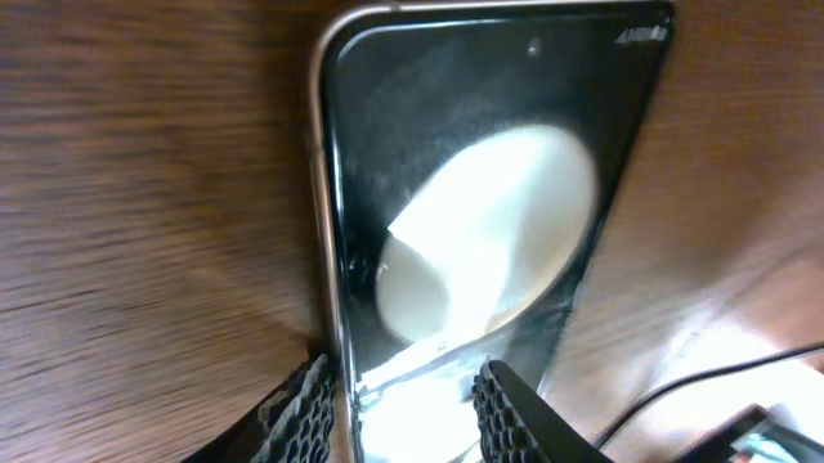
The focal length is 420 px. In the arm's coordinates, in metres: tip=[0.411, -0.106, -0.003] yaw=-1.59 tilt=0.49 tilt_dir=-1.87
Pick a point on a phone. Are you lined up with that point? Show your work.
Phone: at (479, 97)
Going straight down, the gripper lands at: (400, 367)
Offset right in the picture ≈ 0.013 m
Offset up in the picture ≈ 0.062 m
Picture right, in the arm's axes = (cos(yaw), sin(yaw)) = (cos(-1.59), sin(-1.59)) = (-0.019, -1.000)
Picture up, in the arm's axes = (-sin(yaw), cos(yaw)) = (1.000, -0.019)
Move = offset right × picture right + offset up × picture up = 0.013 × (-0.019, -1.000) + 0.062 × (1.000, -0.019) = (0.062, -0.014) m
New position = tip + move = (0.411, -0.106) + (0.062, -0.014) = (0.473, -0.120) m
Distance to move = √(0.062² + (-0.014)²) = 0.064 m
Lined up (within 0.02 m)? 0.064 ≥ 0.02, so no
